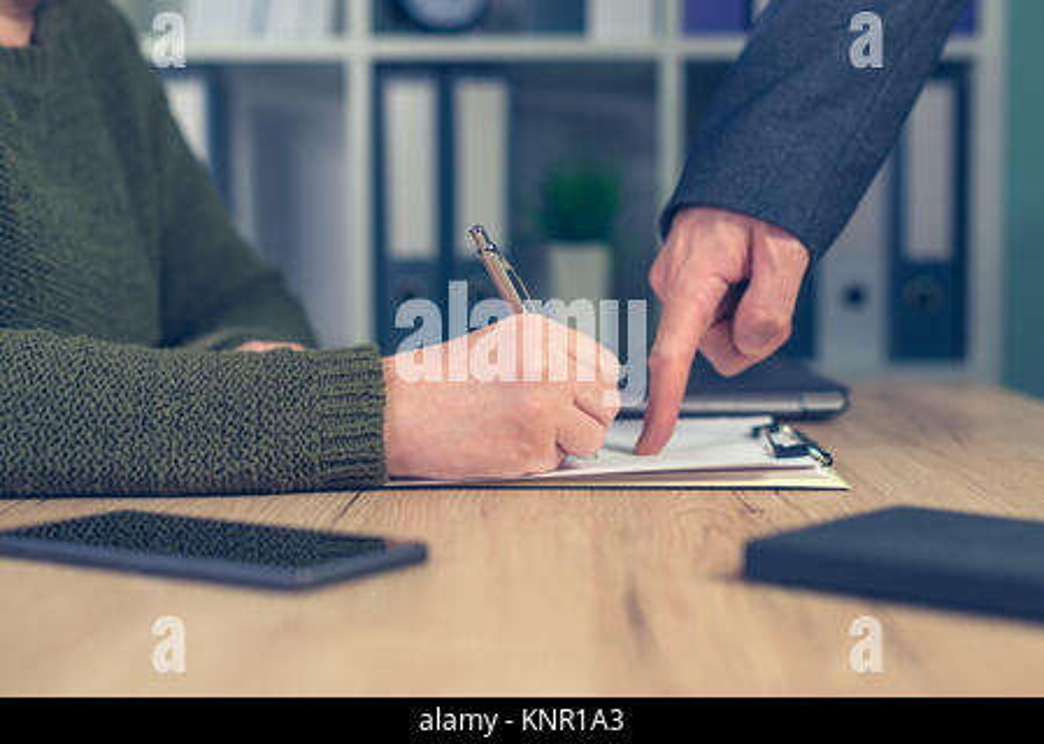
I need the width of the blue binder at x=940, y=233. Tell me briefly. Something like 86mm.
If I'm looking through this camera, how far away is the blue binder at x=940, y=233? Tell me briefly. Looks like 1981mm.
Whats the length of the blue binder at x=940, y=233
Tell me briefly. Around 330mm long.
